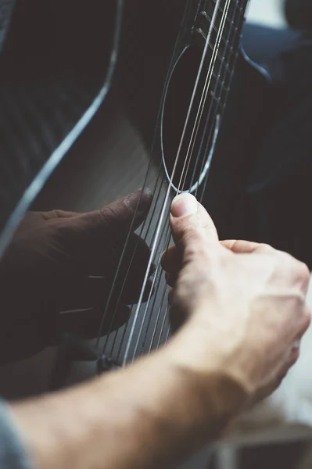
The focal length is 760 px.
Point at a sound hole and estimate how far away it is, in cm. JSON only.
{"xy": [193, 127], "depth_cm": 53.4}
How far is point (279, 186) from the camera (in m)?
0.68
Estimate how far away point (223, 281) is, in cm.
42.4
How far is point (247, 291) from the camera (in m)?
0.43
